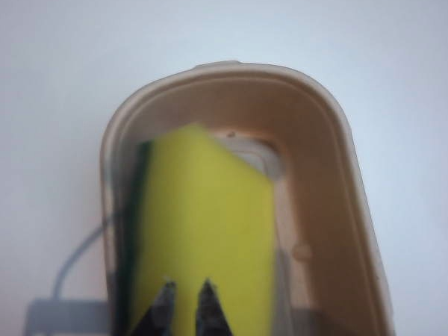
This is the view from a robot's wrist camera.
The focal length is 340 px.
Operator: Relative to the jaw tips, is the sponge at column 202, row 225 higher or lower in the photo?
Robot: Higher
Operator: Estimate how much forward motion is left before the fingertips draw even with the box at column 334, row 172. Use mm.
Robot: 73 mm
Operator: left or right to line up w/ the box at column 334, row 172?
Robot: Right
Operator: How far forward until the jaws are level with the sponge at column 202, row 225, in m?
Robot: 0.044 m
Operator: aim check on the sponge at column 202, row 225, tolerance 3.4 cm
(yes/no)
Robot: Yes
